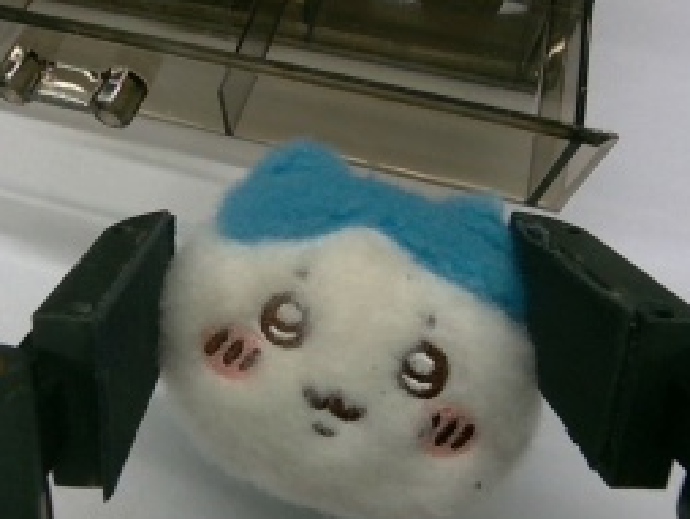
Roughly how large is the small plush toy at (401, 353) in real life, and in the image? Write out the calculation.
Physical span ~ 5.2 cm
Edges: (166, 281), (537, 395)
Span in pixels = sqrt((537 - 166)**2 + (395 - 281)**2) = 388 px
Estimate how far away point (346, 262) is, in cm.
7.3
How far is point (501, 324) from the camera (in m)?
0.076
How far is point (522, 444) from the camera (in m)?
0.077
